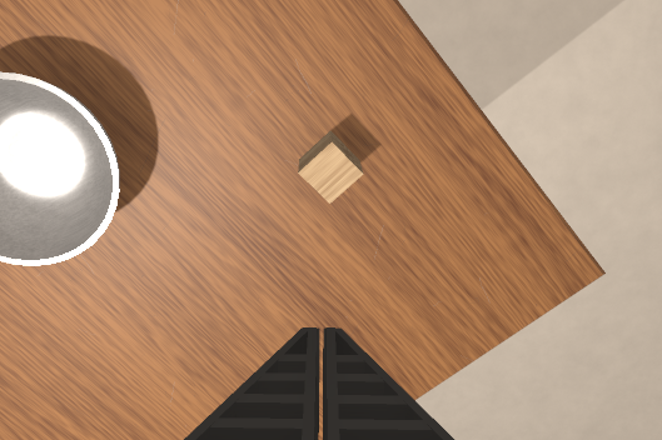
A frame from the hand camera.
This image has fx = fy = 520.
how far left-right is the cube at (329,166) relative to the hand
0.003m to the right, more or less.
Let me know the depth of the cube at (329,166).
About 0.246m from the camera.
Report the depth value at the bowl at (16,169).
Maybe 0.264m.
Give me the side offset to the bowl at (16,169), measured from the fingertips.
About 0.156m to the left.
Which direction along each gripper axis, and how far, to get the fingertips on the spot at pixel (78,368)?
You'd move 0.143m to the left, 0.141m down and 0.153m forward.
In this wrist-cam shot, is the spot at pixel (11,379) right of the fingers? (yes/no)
No
